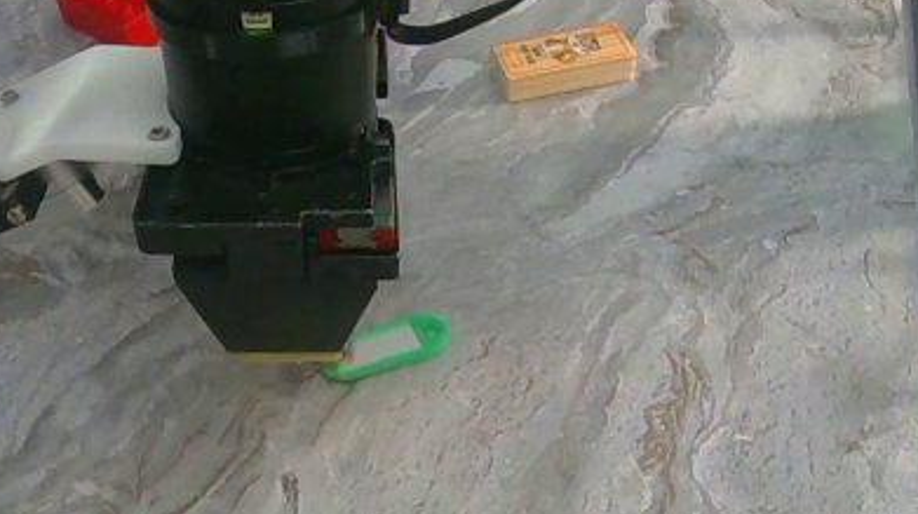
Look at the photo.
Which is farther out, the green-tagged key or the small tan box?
The small tan box
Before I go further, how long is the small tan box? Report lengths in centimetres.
Approx. 6.0 centimetres
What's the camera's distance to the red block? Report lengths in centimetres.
Approx. 48.0 centimetres
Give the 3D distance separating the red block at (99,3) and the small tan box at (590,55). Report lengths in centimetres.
Approx. 25.2 centimetres
